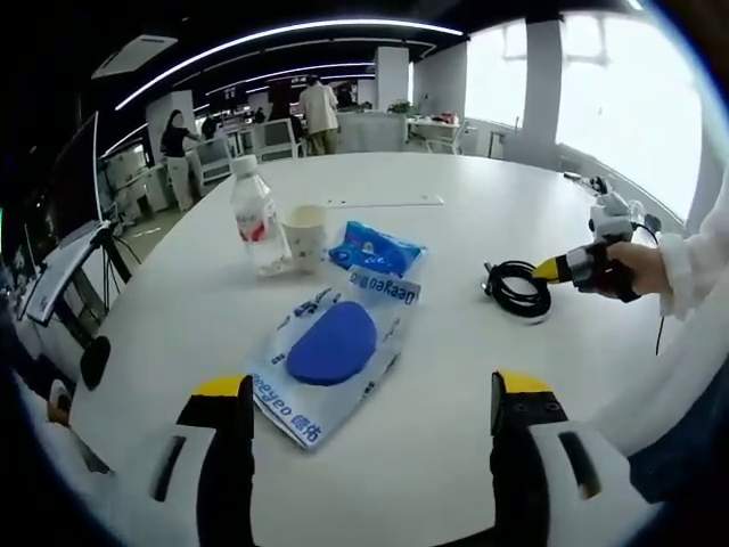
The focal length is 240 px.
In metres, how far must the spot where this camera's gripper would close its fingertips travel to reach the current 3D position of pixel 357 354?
0.113

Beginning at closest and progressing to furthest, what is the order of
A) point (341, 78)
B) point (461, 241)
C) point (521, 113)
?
point (461, 241) < point (521, 113) < point (341, 78)

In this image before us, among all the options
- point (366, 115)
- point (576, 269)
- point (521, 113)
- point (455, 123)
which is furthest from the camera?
point (455, 123)

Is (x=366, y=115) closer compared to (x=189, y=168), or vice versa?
(x=366, y=115)

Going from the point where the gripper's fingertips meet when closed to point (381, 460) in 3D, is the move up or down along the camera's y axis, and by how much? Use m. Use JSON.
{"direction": "down", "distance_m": 0.109}

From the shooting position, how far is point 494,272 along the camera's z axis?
0.314 meters

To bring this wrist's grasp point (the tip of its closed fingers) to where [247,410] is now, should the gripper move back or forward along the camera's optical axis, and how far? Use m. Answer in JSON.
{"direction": "back", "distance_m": 0.046}

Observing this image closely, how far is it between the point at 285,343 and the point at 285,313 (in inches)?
2.21

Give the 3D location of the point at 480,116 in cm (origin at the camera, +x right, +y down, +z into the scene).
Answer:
(180.7, -257.9, 311.4)

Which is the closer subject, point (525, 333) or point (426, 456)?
point (426, 456)

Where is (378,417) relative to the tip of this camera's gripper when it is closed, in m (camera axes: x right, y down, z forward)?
(0.009, 0.082, 0.065)

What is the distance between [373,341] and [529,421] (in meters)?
0.193

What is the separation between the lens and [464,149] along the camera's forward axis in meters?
2.983

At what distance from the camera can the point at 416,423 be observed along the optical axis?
0.601ft

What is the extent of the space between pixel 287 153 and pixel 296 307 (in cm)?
262.0

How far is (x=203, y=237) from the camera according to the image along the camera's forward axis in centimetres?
45.1

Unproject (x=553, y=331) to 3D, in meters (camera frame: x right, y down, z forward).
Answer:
(0.243, 0.080, 0.248)

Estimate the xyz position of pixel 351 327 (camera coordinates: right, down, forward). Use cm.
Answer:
(-2.2, 6.1, 25.6)

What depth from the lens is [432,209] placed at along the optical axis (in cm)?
51.7

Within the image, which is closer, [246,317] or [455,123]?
[246,317]

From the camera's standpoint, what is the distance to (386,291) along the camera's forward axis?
11.34 inches

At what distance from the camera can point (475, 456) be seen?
0.493ft

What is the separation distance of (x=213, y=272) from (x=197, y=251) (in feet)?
0.381

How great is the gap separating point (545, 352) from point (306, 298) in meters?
0.315

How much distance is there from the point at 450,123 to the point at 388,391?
3.786 meters

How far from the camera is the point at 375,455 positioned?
16.1cm

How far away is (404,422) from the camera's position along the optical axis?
0.185 metres
